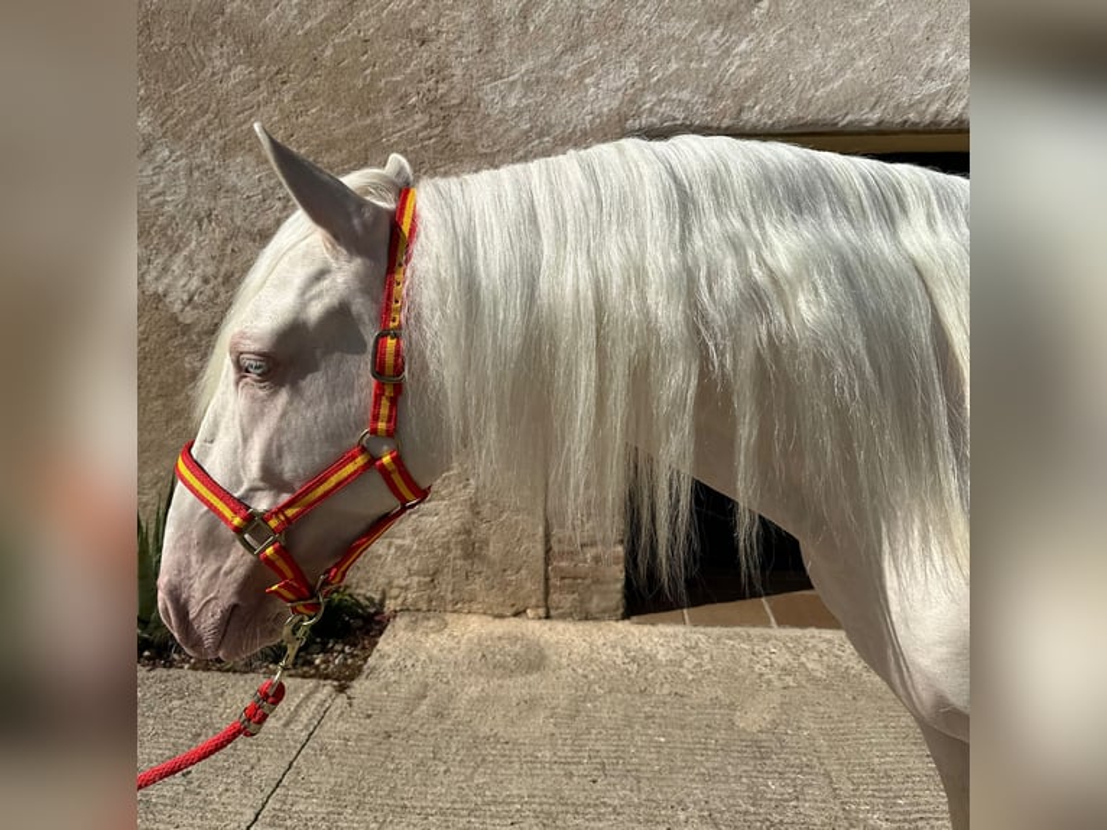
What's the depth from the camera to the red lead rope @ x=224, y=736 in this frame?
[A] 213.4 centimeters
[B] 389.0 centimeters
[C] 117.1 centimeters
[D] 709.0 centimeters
C
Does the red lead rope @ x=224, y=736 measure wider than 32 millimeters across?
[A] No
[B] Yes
A
